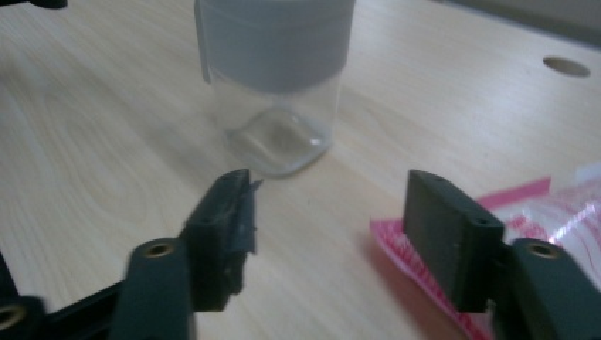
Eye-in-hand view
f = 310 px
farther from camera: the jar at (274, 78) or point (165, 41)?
point (165, 41)

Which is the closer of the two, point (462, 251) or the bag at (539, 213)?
point (462, 251)

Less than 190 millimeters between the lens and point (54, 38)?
no

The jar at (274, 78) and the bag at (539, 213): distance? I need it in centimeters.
13.7 centimeters

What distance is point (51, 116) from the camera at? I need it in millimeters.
247 millimeters

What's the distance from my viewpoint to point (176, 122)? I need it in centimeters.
25.0 centimeters

